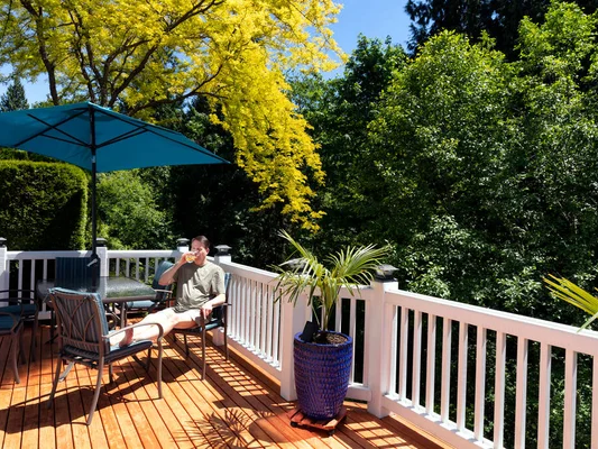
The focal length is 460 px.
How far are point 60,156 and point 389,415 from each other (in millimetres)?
4153

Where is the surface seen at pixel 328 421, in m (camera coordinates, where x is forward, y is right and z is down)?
(2.82, 0.18, 1.21)

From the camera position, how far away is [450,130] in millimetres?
10564

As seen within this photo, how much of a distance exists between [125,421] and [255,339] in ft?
4.81

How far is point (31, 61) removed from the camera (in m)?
7.48

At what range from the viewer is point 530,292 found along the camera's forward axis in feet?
28.3

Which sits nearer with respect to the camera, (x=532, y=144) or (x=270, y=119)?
(x=270, y=119)

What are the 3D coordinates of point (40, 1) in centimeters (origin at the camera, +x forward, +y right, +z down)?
(627, -350, -302)

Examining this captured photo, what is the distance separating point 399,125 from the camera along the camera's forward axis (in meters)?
11.1

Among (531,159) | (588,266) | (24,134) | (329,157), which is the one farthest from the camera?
(329,157)

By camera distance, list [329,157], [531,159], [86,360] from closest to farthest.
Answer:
[86,360]
[531,159]
[329,157]

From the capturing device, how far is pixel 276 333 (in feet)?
12.1

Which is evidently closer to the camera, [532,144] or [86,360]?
[86,360]

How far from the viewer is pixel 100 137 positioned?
4.47 meters

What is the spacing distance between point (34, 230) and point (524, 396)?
5.98m

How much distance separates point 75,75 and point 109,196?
15.6 feet

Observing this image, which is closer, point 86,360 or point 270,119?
point 86,360

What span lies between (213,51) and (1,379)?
18.3 feet

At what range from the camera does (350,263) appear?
298 cm

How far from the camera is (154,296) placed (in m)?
3.91

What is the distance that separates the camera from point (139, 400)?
3.24 meters

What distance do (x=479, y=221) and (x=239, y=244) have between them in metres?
7.61

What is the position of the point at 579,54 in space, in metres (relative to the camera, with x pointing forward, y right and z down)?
(10.24, 6.26, -3.80)
